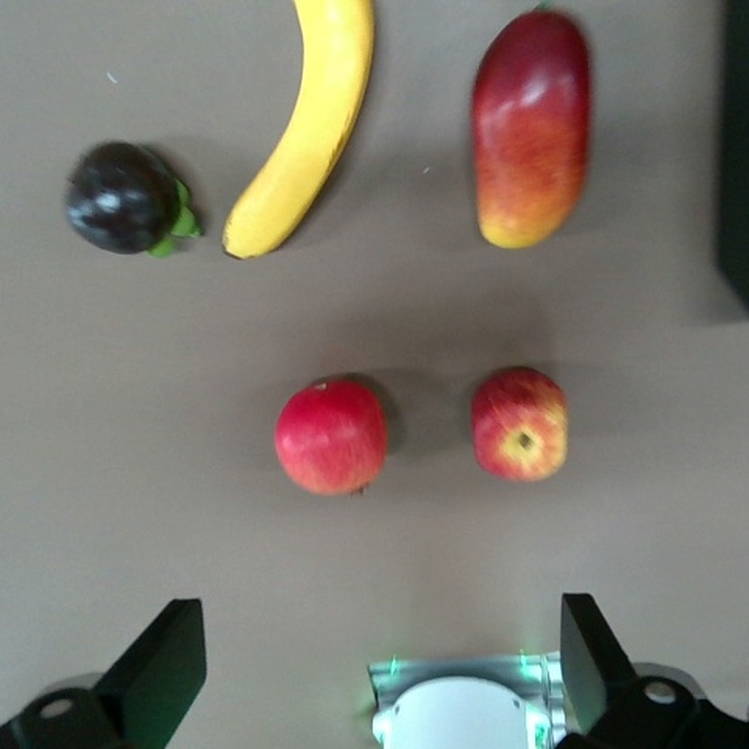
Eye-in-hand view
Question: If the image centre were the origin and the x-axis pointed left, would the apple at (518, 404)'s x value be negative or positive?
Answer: negative

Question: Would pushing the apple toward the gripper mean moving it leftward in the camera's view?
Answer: yes

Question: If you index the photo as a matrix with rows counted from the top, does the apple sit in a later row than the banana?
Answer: yes

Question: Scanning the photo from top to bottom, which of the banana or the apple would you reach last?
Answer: the apple

